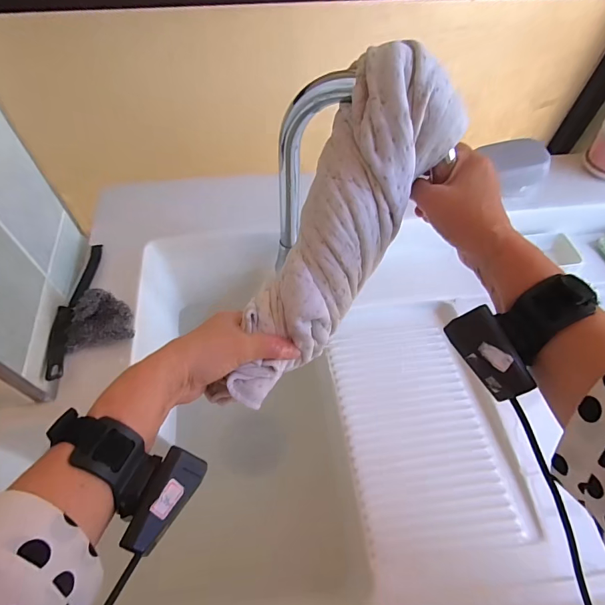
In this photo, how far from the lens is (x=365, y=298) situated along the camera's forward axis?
590 millimetres

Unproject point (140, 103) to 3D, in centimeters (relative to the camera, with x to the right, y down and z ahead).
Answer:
(-29.5, -35.7, 74.5)

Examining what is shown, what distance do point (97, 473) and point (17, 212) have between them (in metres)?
0.37

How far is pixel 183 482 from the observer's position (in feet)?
0.86

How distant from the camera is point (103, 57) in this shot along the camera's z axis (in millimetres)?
684

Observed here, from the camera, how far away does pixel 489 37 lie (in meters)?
0.71

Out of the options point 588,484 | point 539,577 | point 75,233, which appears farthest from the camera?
point 75,233

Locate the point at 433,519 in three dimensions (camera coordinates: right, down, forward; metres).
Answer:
(0.172, 0.288, 0.482)

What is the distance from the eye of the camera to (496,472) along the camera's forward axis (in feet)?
1.54

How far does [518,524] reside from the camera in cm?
42.9

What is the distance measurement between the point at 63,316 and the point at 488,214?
507mm

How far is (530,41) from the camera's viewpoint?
2.394 ft

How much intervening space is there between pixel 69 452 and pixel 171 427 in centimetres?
36.2

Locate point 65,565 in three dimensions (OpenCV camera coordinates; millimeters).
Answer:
(-129, 143, 196)

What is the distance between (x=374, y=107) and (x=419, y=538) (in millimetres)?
496

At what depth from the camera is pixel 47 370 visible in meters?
0.46

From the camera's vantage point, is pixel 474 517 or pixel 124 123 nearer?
pixel 474 517

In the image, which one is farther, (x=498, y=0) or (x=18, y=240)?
(x=498, y=0)

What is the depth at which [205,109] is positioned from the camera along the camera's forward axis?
78.5cm

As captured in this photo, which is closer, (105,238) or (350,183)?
(350,183)

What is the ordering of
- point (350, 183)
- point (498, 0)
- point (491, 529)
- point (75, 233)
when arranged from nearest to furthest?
point (350, 183)
point (491, 529)
point (75, 233)
point (498, 0)

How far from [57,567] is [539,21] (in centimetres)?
96.1
